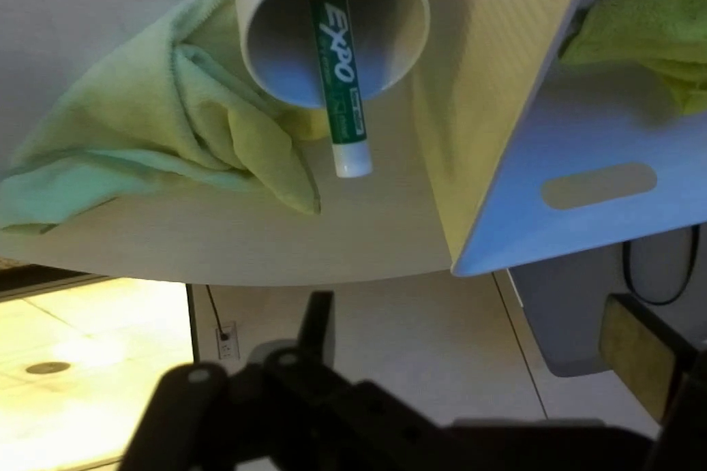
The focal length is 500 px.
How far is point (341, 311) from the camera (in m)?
1.76
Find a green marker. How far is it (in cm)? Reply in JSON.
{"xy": [344, 87], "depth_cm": 22.6}
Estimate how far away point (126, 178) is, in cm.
39.1
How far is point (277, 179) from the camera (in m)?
0.38
